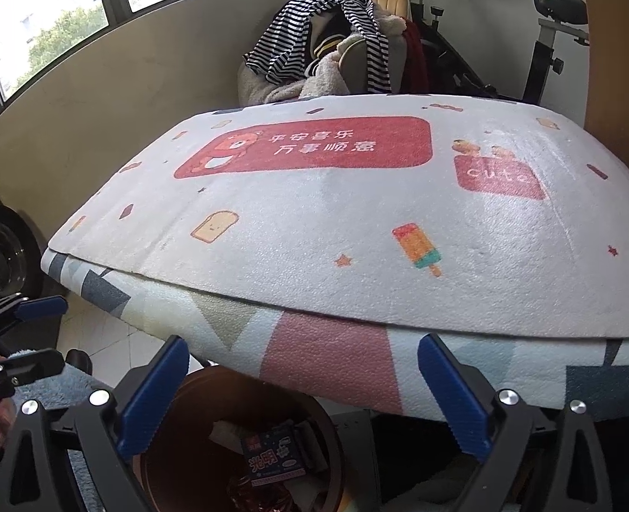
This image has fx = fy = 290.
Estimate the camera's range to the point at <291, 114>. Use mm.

Depth: 503 millimeters.

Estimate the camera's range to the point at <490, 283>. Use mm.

Depth: 158 millimeters.

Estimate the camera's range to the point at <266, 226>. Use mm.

Depth: 248 millimeters.

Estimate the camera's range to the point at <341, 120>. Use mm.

Depth: 419 millimeters.

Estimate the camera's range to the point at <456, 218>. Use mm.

Depth: 206 millimeters.

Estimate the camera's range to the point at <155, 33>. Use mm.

Depth: 749 millimeters.

